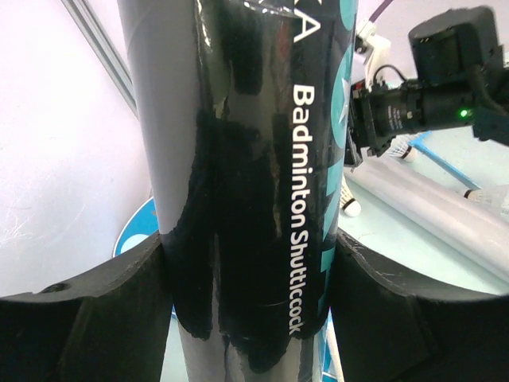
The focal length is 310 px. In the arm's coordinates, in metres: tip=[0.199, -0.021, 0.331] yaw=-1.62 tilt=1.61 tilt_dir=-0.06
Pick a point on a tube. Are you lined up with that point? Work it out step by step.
Tube: at (241, 83)
Spot straight below the gripper: (253, 230)
Error right in the picture ≈ 0.019 m, ignoring height (the point only appears left of the landing spot because of the viewpoint)
Error up in the picture ≈ -0.018 m, ignoring height (the point only appears above the landing spot because of the viewpoint)
Picture right, in the arm's axes = (cos(yaw), sin(yaw)) = (cos(-1.62), sin(-1.62)) = (-0.049, -0.999)
Picture up, in the arm's axes = (-sin(yaw), cos(yaw)) = (0.999, -0.049)
Move = error right × picture right + error up × picture up = 0.019 × (-0.049, -0.999) + (-0.018) × (0.999, -0.049) = (-0.019, -0.018) m
Goal = tip + move = (0.199, -0.021) + (-0.019, -0.018) = (0.180, -0.039) m
Length of the move = √((-0.019)² + (-0.018)²) = 0.026 m
Lined up (within 0.02 m)? 0.026 ≥ 0.02, so no
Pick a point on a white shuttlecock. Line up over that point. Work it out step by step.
White shuttlecock: at (348, 204)
Spot straight below the gripper: (253, 230)
Error right in the picture ≈ 0.083 m
Error up in the picture ≈ 0.235 m
Picture right, in the arm's axes = (cos(yaw), sin(yaw)) = (cos(-1.62), sin(-1.62)) = (-0.049, -0.999)
Picture up, in the arm's axes = (-sin(yaw), cos(yaw)) = (0.999, -0.049)
Move = error right × picture right + error up × picture up = 0.083 × (-0.049, -0.999) + 0.235 × (0.999, -0.049) = (0.231, -0.094) m
Goal = tip + move = (0.199, -0.021) + (0.231, -0.094) = (0.430, -0.115) m
Length of the move = √(0.231² + (-0.094)²) = 0.249 m
Lined up before the move (within 0.02 m)? 0.249 ≥ 0.02, so no
